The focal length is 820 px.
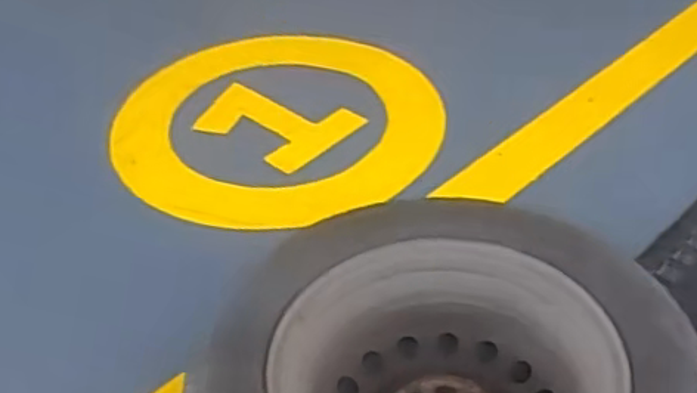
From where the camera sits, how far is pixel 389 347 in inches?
41.40

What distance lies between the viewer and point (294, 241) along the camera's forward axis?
100.4 cm

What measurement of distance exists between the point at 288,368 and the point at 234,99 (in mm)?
803

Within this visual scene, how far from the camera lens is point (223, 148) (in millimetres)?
1479

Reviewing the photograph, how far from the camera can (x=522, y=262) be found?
0.99m

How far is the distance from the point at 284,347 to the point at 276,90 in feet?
2.63

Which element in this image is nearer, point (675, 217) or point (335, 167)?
point (675, 217)

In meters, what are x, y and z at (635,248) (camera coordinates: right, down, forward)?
(0.429, 0.079, 1.210)

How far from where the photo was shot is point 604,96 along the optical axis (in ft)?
5.05

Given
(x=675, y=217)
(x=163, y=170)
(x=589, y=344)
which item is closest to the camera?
(x=589, y=344)

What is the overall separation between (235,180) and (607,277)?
2.254 feet

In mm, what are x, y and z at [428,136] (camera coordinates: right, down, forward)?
(146, -105, 1491)

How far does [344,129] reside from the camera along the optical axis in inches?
59.88

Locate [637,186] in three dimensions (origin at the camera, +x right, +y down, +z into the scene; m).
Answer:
(0.464, -0.014, 1.310)

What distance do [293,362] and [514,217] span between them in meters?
0.37

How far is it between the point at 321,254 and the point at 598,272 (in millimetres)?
331

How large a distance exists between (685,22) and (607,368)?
1.13 m

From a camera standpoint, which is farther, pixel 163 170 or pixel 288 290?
pixel 163 170

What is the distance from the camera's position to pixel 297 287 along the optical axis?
962 mm

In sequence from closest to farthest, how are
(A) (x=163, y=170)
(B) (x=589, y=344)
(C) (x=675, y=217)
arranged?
(B) (x=589, y=344) < (C) (x=675, y=217) < (A) (x=163, y=170)

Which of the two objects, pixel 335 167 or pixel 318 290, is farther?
pixel 335 167

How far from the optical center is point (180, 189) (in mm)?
1380

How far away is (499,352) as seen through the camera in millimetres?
1037
